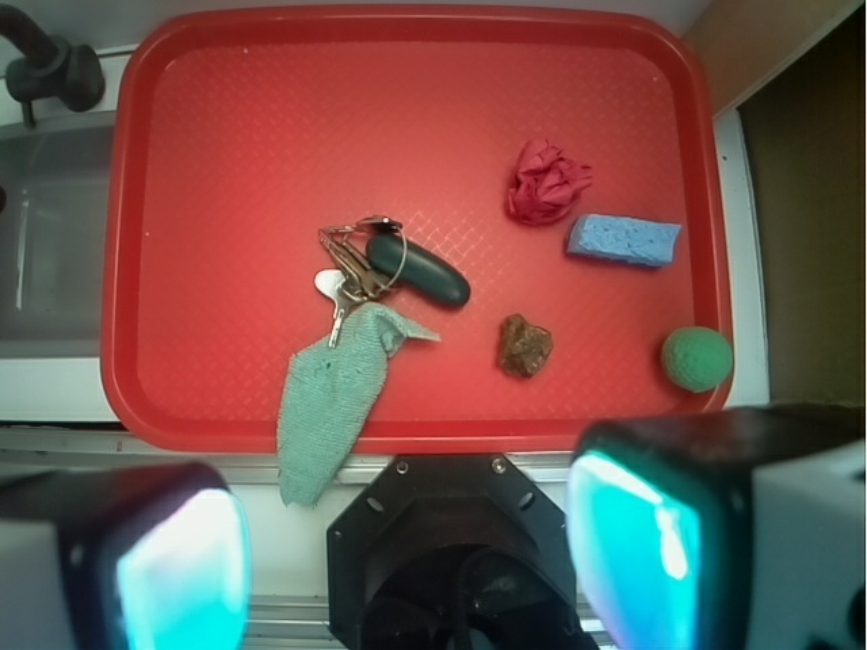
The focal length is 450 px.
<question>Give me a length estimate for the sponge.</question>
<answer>around 6.8 centimetres</answer>
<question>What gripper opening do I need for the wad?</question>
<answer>around 4.7 centimetres</answer>
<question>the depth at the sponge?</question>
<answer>around 27.6 centimetres</answer>
